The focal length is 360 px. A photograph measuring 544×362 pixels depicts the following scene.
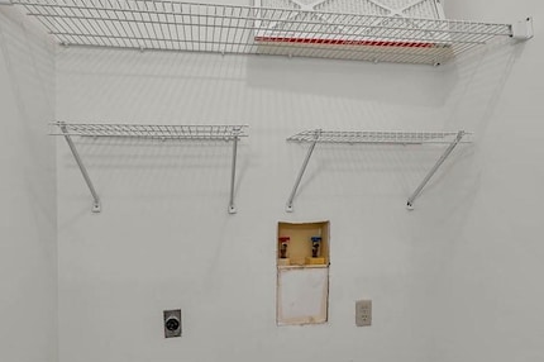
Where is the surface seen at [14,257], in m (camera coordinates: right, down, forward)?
(-0.76, 0.23, 1.01)

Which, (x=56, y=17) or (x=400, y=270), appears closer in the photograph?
(x=56, y=17)

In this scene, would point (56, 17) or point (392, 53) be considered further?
point (392, 53)

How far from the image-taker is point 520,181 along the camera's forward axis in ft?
3.93

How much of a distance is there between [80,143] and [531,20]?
1561 millimetres

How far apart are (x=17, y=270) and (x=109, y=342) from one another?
1.60ft

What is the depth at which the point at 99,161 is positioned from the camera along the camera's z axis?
1.31 meters

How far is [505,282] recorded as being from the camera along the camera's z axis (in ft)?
4.11

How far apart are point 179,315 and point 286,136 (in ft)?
2.72

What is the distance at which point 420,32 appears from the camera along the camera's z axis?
128 cm

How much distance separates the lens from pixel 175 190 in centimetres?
137

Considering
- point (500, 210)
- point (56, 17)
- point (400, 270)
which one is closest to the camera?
point (56, 17)

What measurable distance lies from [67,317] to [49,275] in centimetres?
19

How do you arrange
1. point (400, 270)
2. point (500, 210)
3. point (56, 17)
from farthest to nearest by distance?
point (400, 270) → point (500, 210) → point (56, 17)

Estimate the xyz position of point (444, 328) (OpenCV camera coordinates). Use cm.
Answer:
(73, 63, 155)

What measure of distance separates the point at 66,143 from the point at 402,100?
1.35m

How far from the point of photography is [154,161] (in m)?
1.36

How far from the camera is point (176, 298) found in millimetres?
1378

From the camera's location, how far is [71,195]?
4.24ft

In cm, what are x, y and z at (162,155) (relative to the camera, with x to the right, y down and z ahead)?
(-42, -10, 137)

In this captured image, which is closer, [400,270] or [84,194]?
[84,194]

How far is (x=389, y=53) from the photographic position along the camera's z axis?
1479 mm

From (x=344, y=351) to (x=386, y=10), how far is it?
1357 mm
